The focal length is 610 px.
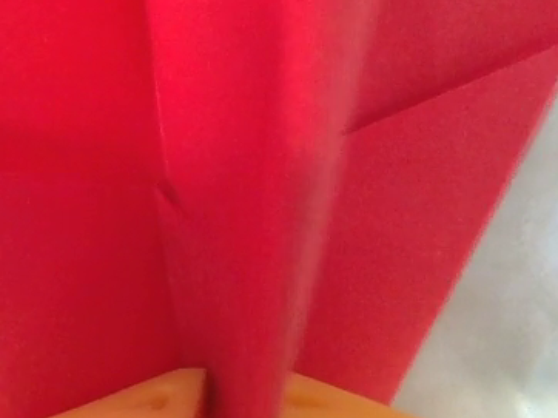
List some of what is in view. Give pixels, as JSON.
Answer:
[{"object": "paper plane", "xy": [199, 68]}]

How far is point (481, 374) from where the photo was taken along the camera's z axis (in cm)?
9.5

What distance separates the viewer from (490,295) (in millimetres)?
90

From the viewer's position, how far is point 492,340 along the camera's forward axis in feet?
0.304

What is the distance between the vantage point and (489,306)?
9.1 cm

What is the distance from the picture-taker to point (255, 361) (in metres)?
0.079

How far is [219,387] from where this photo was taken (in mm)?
82
